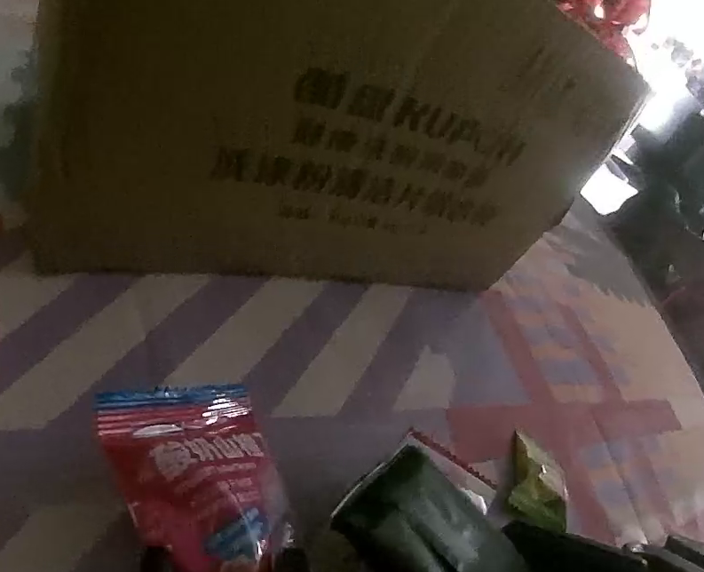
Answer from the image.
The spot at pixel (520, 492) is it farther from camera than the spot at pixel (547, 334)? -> no
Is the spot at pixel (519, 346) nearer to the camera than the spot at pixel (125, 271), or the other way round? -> the spot at pixel (125, 271)
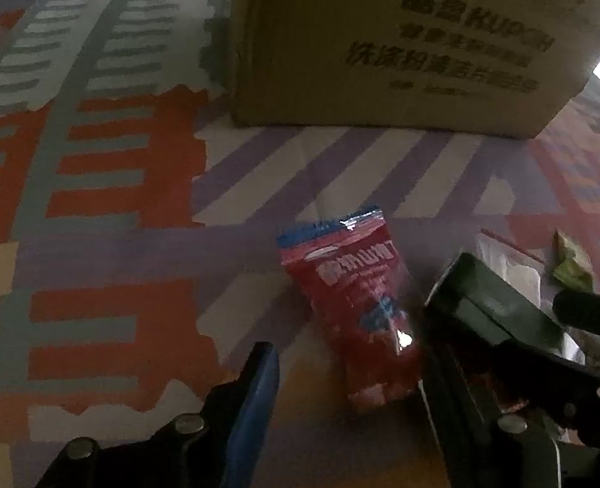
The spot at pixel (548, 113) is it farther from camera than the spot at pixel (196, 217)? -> yes
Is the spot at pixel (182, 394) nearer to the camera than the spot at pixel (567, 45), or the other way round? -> the spot at pixel (182, 394)
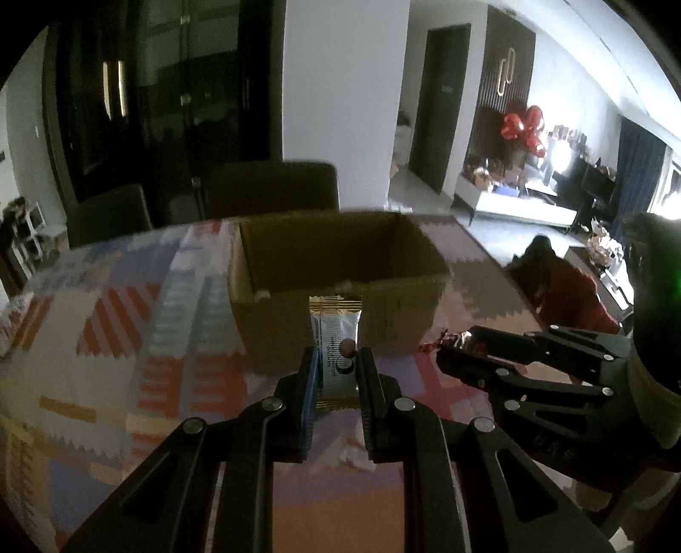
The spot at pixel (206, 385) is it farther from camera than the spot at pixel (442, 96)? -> no
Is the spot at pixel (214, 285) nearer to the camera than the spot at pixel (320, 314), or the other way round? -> the spot at pixel (320, 314)
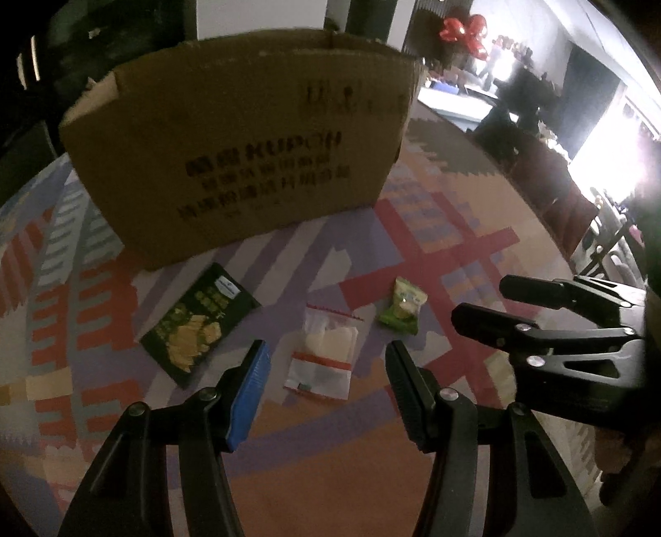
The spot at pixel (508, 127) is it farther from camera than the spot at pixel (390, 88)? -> yes
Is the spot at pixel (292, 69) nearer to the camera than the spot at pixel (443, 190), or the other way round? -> the spot at pixel (292, 69)
